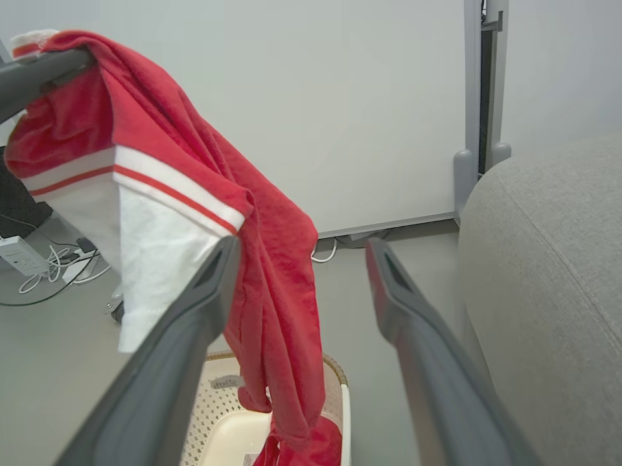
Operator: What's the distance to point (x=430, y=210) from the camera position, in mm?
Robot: 806 millimetres
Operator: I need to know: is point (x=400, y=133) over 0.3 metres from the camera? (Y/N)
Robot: Y
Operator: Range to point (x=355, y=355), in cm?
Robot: 62.6 centimetres
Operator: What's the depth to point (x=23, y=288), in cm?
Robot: 120.2 centimetres
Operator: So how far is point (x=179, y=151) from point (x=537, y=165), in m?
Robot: 0.425 metres
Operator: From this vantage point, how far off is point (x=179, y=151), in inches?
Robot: 5.4 inches
